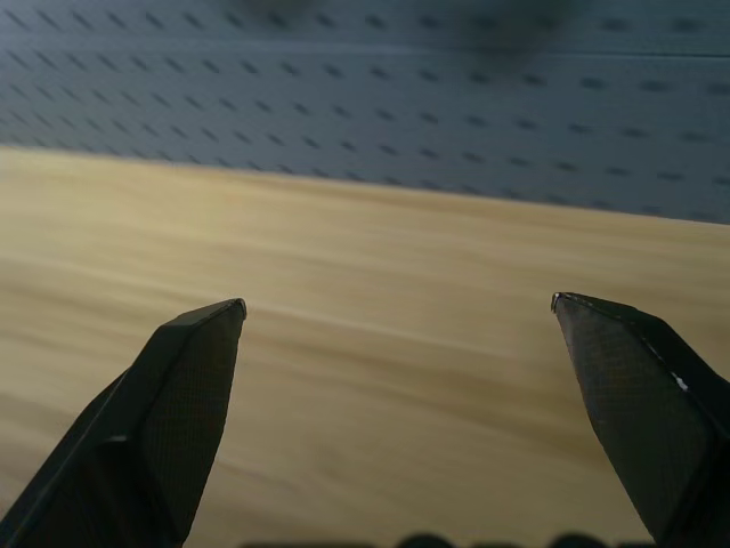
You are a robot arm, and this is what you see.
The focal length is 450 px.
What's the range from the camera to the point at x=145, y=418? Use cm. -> 6 cm
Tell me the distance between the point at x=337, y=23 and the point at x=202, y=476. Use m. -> 0.20 m
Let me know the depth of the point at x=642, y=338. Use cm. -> 7 cm
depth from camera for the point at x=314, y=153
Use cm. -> 28 cm
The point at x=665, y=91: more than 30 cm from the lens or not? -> No
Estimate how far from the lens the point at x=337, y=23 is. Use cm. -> 21 cm
